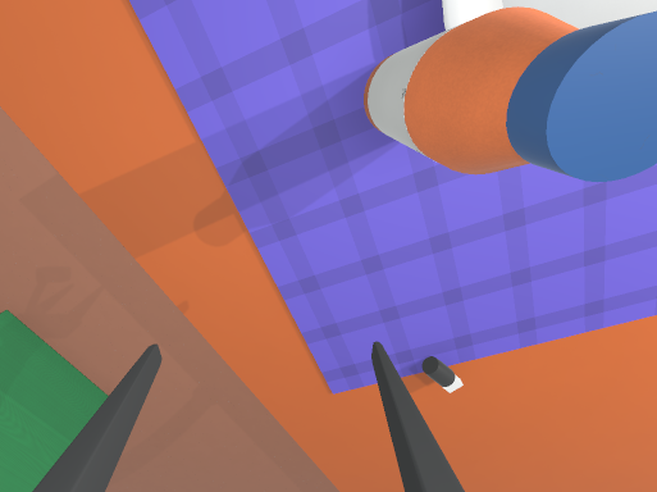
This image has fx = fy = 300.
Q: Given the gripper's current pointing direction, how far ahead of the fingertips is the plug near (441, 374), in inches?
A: 4.3 in
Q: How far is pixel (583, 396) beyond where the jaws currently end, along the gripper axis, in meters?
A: 0.122 m
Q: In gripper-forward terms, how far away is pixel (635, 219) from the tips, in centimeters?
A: 12.9 cm
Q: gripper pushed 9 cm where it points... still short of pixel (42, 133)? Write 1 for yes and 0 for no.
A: 1
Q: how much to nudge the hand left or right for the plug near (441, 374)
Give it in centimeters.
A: 14.1 cm right
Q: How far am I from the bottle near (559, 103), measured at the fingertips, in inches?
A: 3.8 in
